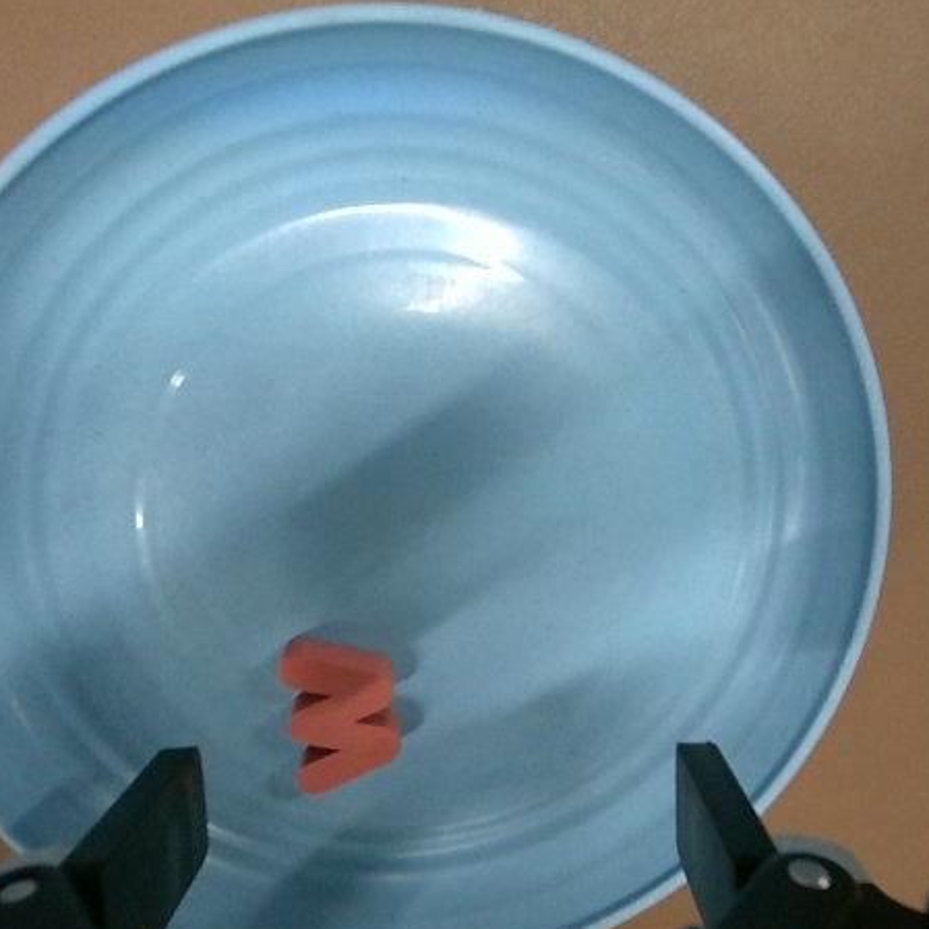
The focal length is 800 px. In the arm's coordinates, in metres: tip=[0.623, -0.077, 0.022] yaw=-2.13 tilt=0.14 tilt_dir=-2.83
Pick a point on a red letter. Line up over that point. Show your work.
Red letter: pixel (342, 714)
Where the gripper would land: (436, 703)
Offset right in the picture: about -0.021 m
Offset up in the picture: about 0.001 m
Picture right, in the arm's axes = (cos(yaw), sin(yaw)) = (cos(-2.13), sin(-2.13)) = (-0.531, -0.848)
Picture up, in the arm's axes = (-sin(yaw), cos(yaw)) = (0.848, -0.531)
Move = offset right * picture right + offset up * picture up = -0.021 * (-0.531, -0.848) + 0.001 * (0.848, -0.531) = (0.012, 0.017) m
Target = tip + move = (0.623, -0.077) + (0.012, 0.017) = (0.635, -0.060) m
Length of the move = sqrt(0.012^2 + 0.017^2) = 0.021 m
Lined up before moving (within 0.02 m)? 0.021 >= 0.02, so no
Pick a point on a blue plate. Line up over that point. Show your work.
Blue plate: pixel (450, 336)
Where the gripper would land: (436, 703)
Offset right in the picture: about 0.005 m
Offset up in the picture: about 0.084 m
Picture right, in the arm's axes = (cos(yaw), sin(yaw)) = (cos(-2.13), sin(-2.13)) = (-0.531, -0.848)
Picture up, in the arm's axes = (-sin(yaw), cos(yaw)) = (0.848, -0.531)
Move = offset right * picture right + offset up * picture up = 0.005 * (-0.531, -0.848) + 0.084 * (0.848, -0.531) = (0.069, -0.049) m
Target = tip + move = (0.623, -0.077) + (0.069, -0.049) = (0.692, -0.126) m
Length of the move = sqrt(0.069^2 + (-0.049)^2) = 0.085 m
Lined up before moving (within 0.02 m)? 0.085 >= 0.02, so no
